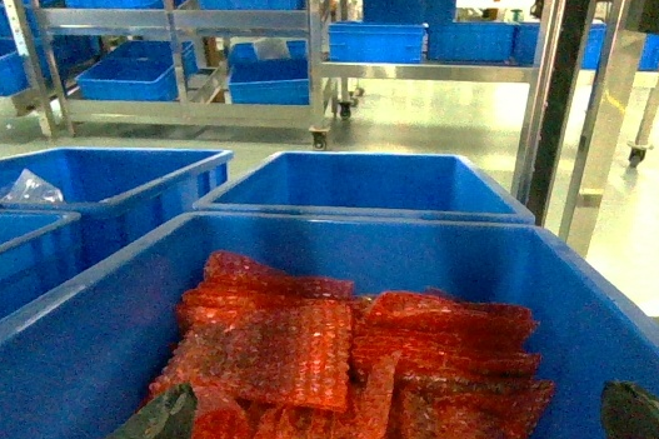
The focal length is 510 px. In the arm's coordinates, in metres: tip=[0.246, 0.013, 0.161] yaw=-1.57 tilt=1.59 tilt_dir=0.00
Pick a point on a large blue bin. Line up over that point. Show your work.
Large blue bin: at (33, 392)
Where the gripper would land: below the image
Offset right in the image ≈ -0.175 m
Offset up in the image ≈ 0.124 m
Image right, in the arm's axes = (cos(yaw), sin(yaw)) = (cos(-1.57), sin(-1.57)) = (0.001, -1.000)
Image up, in the arm's axes = (-sin(yaw), cos(yaw)) = (1.000, 0.001)
Move = offset right * image right + offset up * image up = -0.175 * (0.001, -1.000) + 0.124 * (1.000, 0.001) = (0.124, 0.175) m
New position = tip + move = (0.246, 0.013) + (0.124, 0.175) = (0.370, 0.188) m
Length of the move = sqrt(0.124^2 + 0.175^2) = 0.214 m
Lined up to begin with (within 0.02 m)? 0.214 >= 0.02, so no
